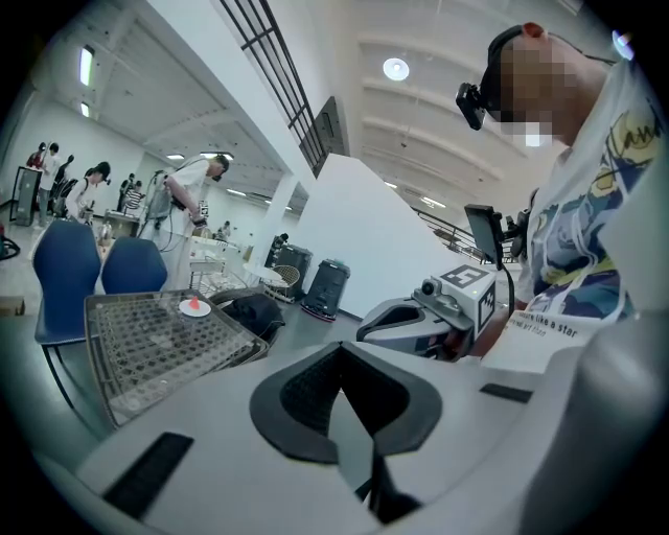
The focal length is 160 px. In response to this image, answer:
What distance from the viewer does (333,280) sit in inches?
110.43

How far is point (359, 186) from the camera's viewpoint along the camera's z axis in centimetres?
342.7

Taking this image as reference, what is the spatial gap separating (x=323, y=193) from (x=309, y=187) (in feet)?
1.229

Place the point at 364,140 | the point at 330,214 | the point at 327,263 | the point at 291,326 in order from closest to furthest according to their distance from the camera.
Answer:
the point at 291,326 < the point at 327,263 < the point at 330,214 < the point at 364,140

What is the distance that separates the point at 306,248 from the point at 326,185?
1597 millimetres

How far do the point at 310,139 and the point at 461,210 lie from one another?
6.800 metres

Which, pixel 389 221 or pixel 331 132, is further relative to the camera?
pixel 331 132

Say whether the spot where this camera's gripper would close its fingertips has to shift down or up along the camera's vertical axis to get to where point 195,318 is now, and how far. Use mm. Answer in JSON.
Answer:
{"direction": "down", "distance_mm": 197}

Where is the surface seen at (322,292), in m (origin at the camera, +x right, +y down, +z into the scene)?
(-0.263, 0.500, 2.804)

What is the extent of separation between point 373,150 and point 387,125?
132.3 cm

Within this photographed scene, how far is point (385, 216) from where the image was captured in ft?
10.843

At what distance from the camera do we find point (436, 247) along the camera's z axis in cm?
311.9

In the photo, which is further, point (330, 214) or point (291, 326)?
point (330, 214)

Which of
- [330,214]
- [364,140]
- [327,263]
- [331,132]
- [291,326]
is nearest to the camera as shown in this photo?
[291,326]

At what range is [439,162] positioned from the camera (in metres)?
4.482

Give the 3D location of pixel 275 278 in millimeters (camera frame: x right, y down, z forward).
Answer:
(-751, 172, 1841)

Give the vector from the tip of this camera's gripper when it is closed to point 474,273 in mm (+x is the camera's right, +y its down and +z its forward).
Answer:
(176, -41, 63)

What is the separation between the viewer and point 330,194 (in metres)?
3.510

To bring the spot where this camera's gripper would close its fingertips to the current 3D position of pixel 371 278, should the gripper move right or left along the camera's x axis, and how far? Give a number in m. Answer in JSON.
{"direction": "right", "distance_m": 0.720}

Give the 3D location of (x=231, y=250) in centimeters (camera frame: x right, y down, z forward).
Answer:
(-334.2, -45.0, 443.6)

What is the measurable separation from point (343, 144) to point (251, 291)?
5.664 m

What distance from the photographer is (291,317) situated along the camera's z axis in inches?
92.71

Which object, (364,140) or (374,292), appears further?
(364,140)

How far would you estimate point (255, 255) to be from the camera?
8.962 feet

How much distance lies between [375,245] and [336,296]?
140.1 cm

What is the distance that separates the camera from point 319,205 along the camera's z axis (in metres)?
3.533

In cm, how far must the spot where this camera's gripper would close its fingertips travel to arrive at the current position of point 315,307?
279.5
